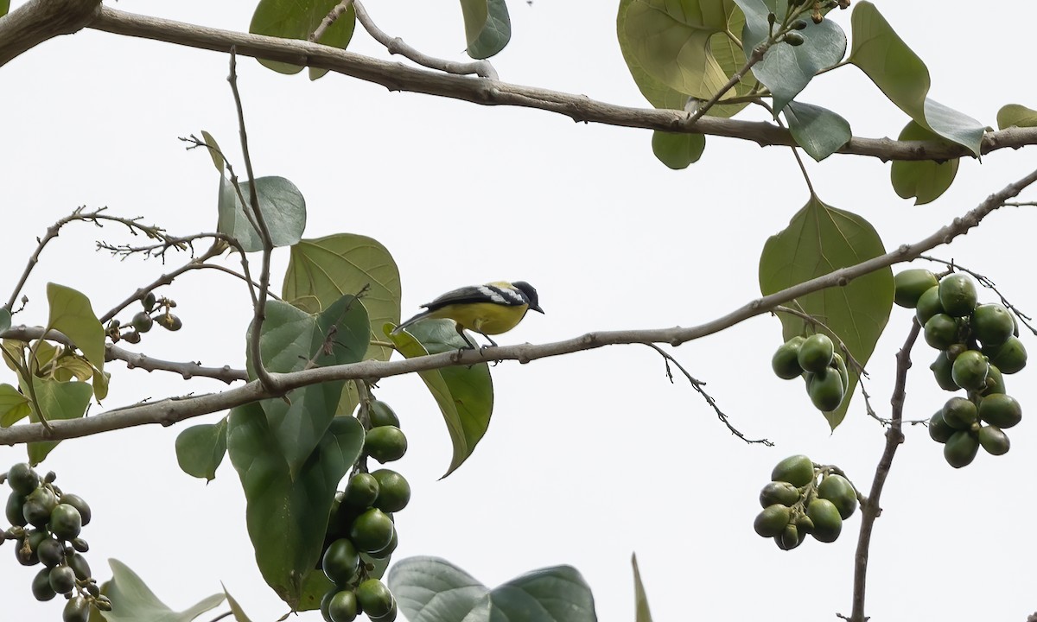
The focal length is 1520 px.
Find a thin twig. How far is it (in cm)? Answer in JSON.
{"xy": [704, 395], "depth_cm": 99.7}
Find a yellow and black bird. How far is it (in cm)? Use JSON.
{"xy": [482, 307], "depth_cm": 133.4}
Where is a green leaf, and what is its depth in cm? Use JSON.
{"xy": [833, 305], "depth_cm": 118.5}
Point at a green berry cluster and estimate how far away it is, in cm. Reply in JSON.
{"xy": [966, 361], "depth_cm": 100.1}
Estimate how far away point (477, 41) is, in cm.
110.8
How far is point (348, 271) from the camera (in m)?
1.234
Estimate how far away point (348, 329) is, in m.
1.058
